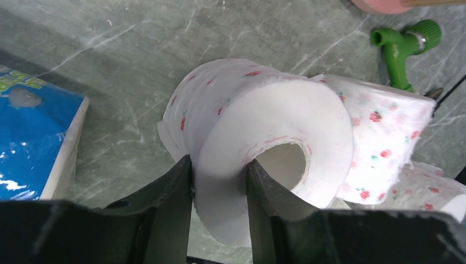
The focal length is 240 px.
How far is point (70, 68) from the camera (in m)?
0.18
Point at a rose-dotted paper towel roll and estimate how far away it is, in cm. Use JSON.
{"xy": [248, 111], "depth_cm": 12.0}
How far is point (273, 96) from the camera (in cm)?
12.2
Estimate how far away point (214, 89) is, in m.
0.15
